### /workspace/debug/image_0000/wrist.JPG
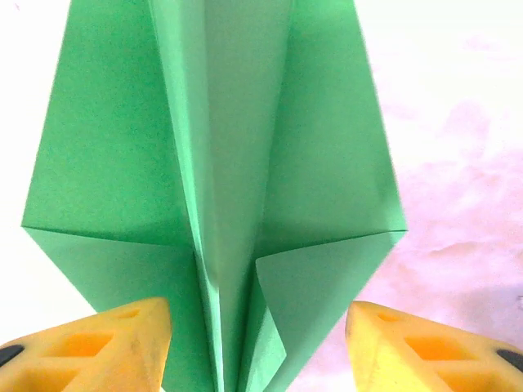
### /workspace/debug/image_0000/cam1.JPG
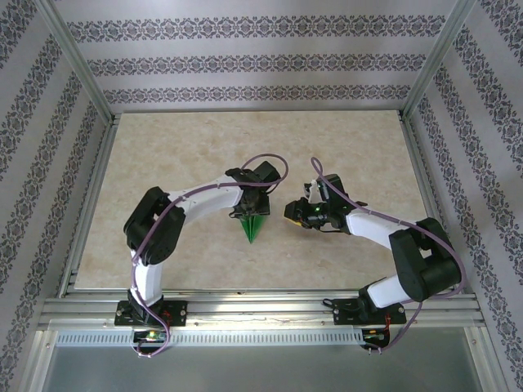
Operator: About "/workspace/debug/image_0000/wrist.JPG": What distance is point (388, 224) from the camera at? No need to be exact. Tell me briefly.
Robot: Roughly 114mm.
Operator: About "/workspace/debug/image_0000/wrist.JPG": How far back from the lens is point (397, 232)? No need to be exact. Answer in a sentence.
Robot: It's about 115mm away.
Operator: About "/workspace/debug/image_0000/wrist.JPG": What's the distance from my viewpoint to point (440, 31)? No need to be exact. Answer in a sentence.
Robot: The depth is 118mm.
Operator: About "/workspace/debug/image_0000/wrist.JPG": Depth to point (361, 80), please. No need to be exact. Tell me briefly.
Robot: Roughly 111mm from the viewpoint.
